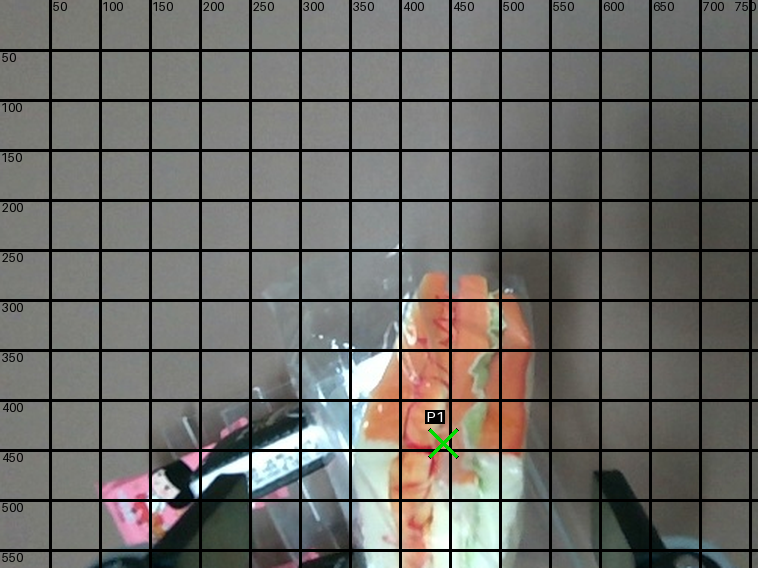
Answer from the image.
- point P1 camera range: 6.6 in
